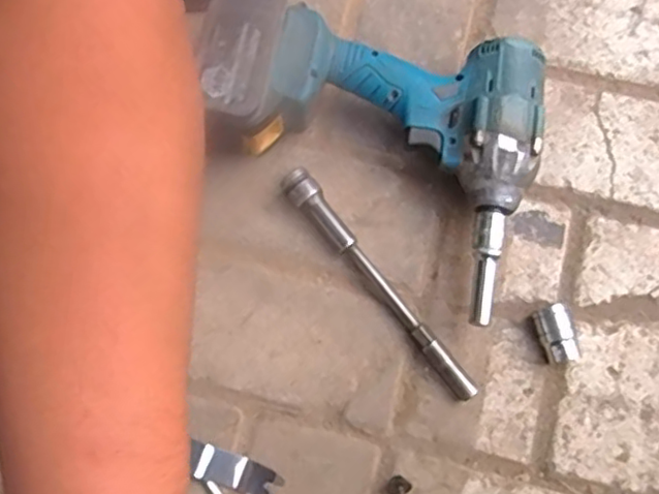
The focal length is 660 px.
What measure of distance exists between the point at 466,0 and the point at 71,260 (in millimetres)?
444

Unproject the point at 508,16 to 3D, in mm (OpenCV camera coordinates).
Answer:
(144, -185, 530)

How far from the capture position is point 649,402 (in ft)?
1.49

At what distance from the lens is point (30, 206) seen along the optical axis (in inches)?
7.05

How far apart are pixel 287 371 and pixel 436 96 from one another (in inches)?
8.62

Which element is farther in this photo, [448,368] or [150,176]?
[448,368]

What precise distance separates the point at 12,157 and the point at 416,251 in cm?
34.3

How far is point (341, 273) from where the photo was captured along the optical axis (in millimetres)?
481

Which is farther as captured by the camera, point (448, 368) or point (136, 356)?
point (448, 368)

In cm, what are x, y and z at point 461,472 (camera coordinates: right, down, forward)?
(8.9, 15.3, 44.8)

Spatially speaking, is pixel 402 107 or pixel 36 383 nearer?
pixel 36 383

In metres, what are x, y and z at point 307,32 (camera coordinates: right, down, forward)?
(-0.015, -0.148, 0.456)

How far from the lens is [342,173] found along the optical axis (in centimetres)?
50.2

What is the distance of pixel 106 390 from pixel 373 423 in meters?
0.30

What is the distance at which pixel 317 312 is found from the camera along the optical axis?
475 mm

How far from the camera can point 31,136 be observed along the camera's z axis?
17.6 centimetres

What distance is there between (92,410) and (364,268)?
0.30 m

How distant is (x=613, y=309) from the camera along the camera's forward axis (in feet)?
1.55

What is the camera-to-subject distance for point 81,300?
0.18 m

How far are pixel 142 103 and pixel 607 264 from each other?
39.4 cm

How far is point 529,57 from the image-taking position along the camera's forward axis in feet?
1.49
